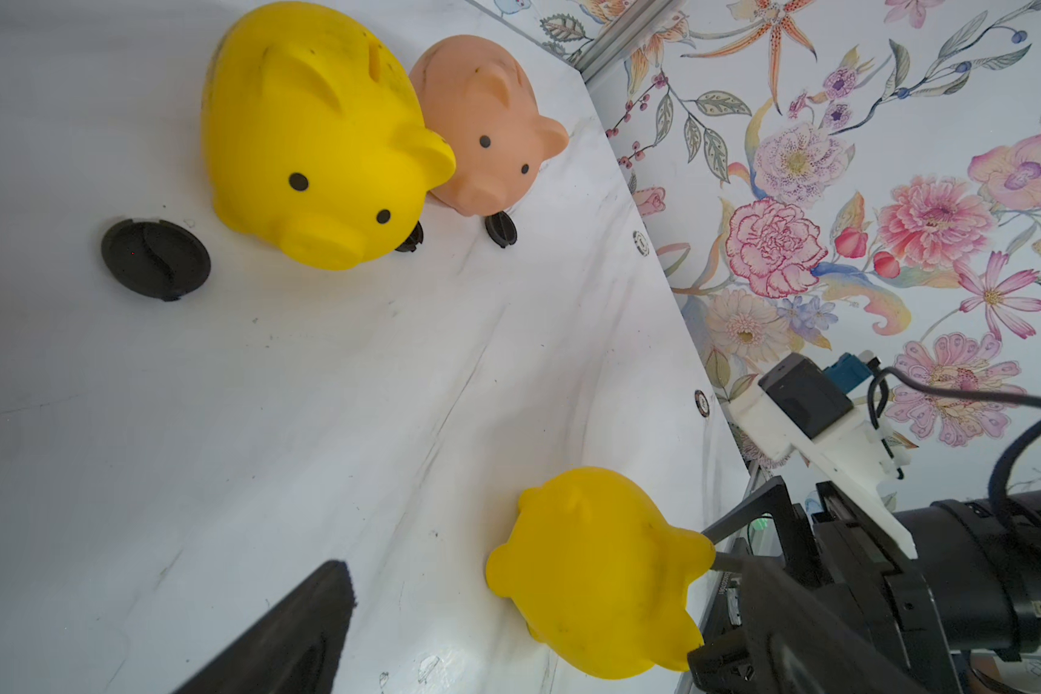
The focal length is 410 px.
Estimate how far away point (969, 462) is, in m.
0.576
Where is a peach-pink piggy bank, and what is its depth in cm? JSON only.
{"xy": [478, 104], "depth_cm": 25.8}
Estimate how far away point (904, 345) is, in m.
0.590
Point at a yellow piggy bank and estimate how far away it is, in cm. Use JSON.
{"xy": [325, 157], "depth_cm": 16.9}
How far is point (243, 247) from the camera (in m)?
0.215
